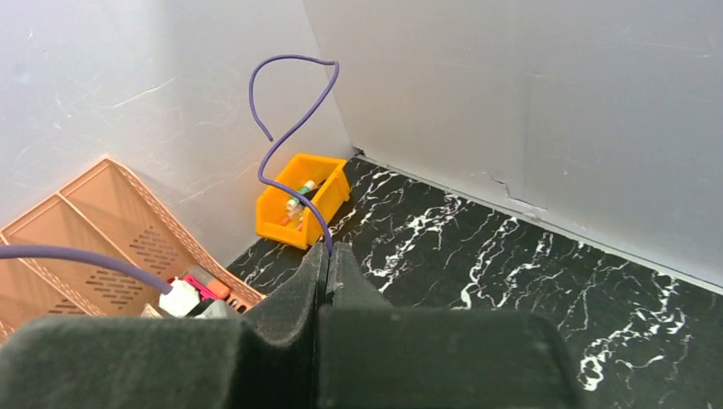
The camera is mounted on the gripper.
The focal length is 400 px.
### Range to the point at (442, 57) (inches)?
23.5

### Range to the point at (640, 123) (inches)?
18.3

### Range to the point at (318, 4) (inches)?
27.0

### Range to the point at (369, 35) (inches)?
26.1

### Range to the point at (5, 237) (inches)?
19.9

### Range to the point at (215, 109) (inches)?
26.1

### From the camera, how far is the point at (197, 27) (inches)?
23.4

